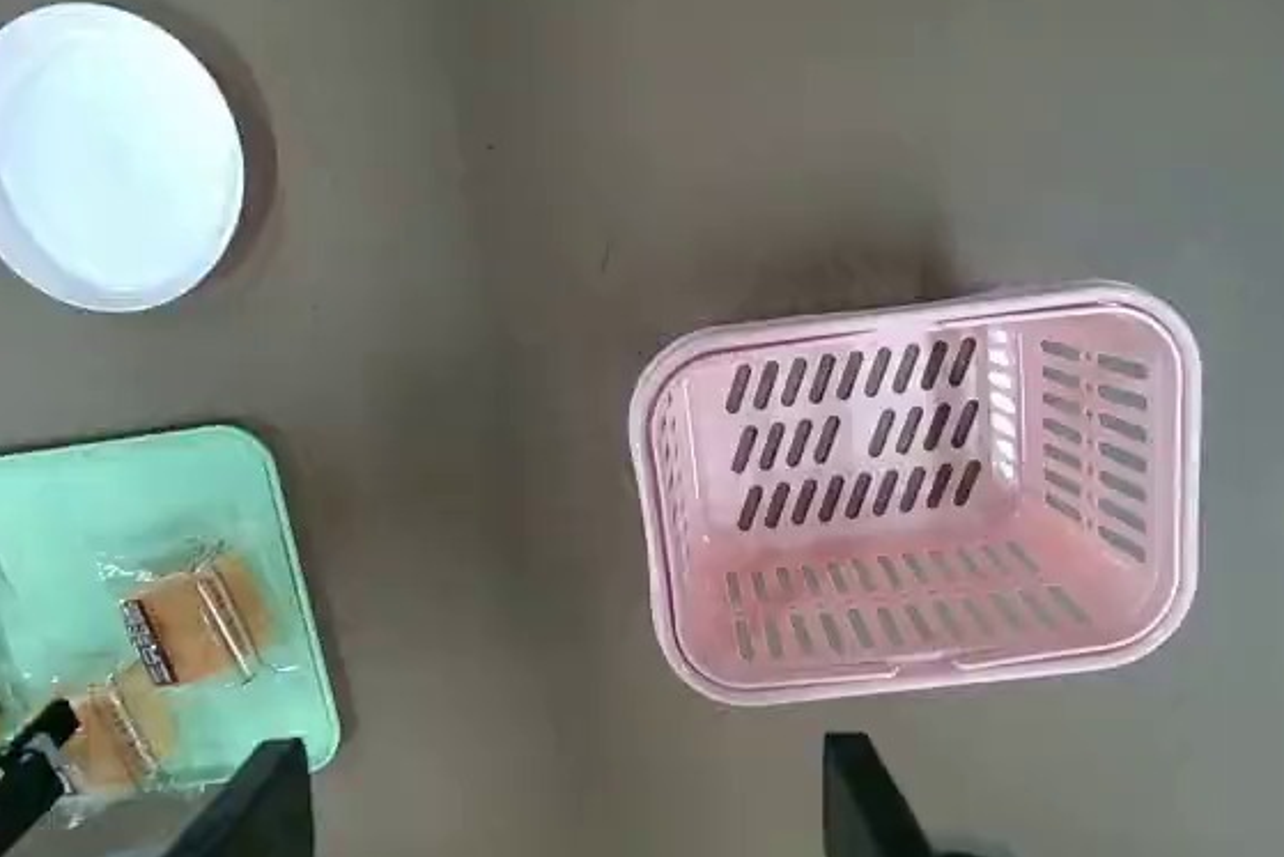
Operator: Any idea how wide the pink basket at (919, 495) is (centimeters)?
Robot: About 27 centimeters.
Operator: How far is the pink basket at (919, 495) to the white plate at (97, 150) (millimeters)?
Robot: Around 578 millimeters, point to point.
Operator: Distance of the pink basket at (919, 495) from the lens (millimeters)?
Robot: 593 millimeters from the camera.
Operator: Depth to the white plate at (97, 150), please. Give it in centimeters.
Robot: Its depth is about 56 centimeters.
